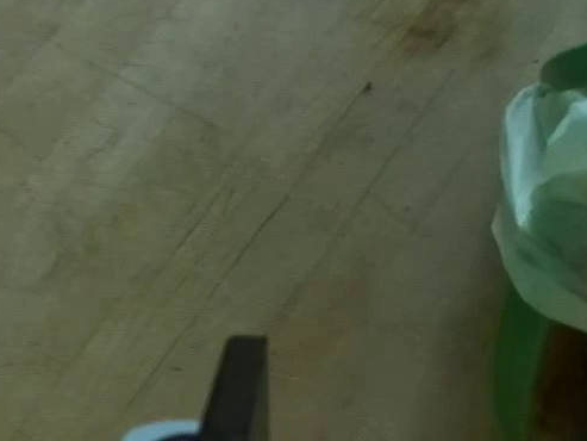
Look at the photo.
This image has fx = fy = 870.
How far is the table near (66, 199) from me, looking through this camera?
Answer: 28.9 cm
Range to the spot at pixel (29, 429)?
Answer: 27.7 cm
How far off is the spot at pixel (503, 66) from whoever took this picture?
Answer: 34.3 cm
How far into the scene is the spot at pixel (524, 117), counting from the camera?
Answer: 28.1 cm
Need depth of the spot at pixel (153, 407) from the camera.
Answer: 28.9 cm
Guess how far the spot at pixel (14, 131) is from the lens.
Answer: 28.7 cm
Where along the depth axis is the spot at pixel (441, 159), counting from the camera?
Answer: 33.1 cm
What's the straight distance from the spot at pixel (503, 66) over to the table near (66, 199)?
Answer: 17.4 cm
